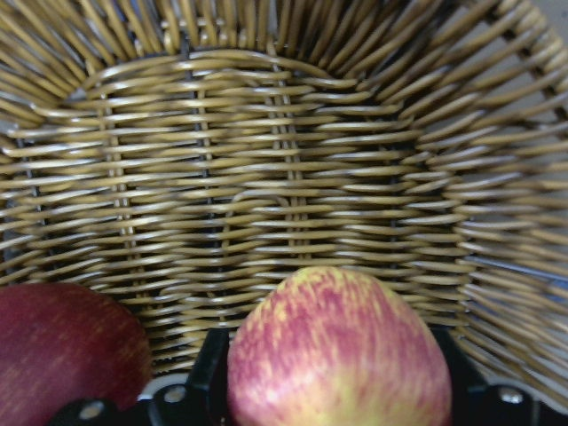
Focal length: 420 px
1. depth of point (258, 207)
Roughly 16.3 centimetres.
2. Work out which of point (325, 163) and point (516, 404) is closer to the camera.
Point (516, 404), I think.
3. Would you say point (250, 266) lies more than 30 centimetres from where the camera is? (Y/N)
N
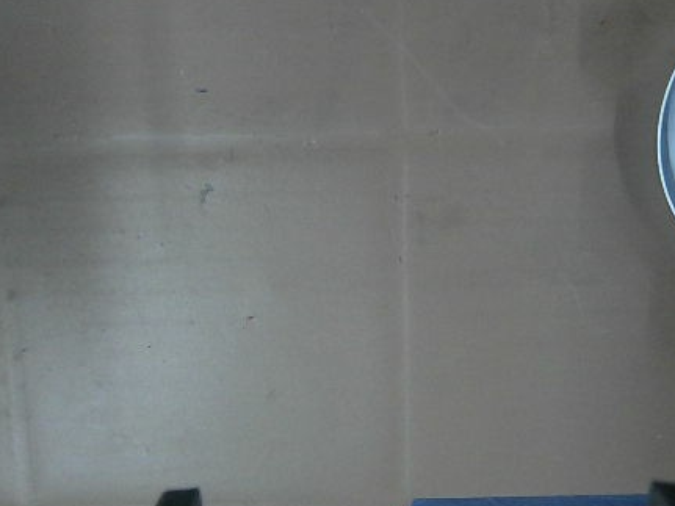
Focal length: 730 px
4. depth of point (617, 169)
Roughly 43.3 centimetres.
5. Would you say point (448, 274) lies more than 100 centimetres from where the camera is? (Y/N)
N
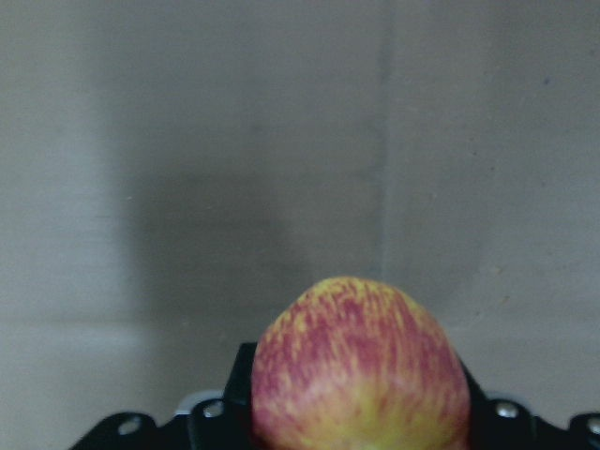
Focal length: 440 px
6. depth of point (191, 304)
Roughly 21.2 centimetres.
7. Would you say point (40, 187) lies more than 30 centimetres from where the camera is? (Y/N)
N
